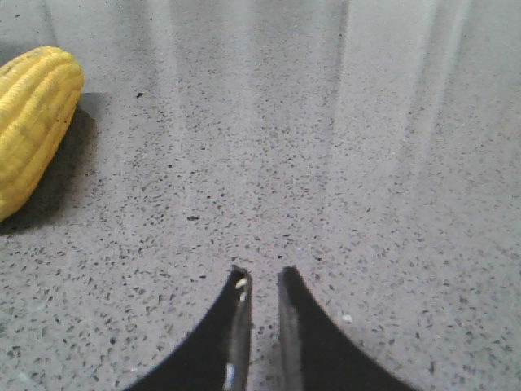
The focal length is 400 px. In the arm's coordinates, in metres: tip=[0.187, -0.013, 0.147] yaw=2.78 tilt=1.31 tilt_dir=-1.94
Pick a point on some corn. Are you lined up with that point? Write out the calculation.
Corn: pixel (32, 122)
Spot straight below the gripper: (264, 366)
Gap right in the picture: about -0.113 m
Gap up in the picture: about 0.106 m
Picture right, in the arm's axes = (cos(yaw), sin(yaw)) = (cos(2.78), sin(2.78)) = (-0.935, 0.354)
Picture up, in the arm's axes = (-sin(yaw), cos(yaw)) = (-0.354, -0.935)
Move = gap right * picture right + gap up * picture up = -0.113 * (-0.935, 0.354) + 0.106 * (-0.354, -0.935) = (0.068, -0.139) m
New position = tip + move = (0.187, -0.013) + (0.068, -0.139) = (0.255, -0.152) m
Length of the move = sqrt(0.068^2 + (-0.139)^2) = 0.155 m
Lined up (within 0.02 m)? 0.155 >= 0.02, so no
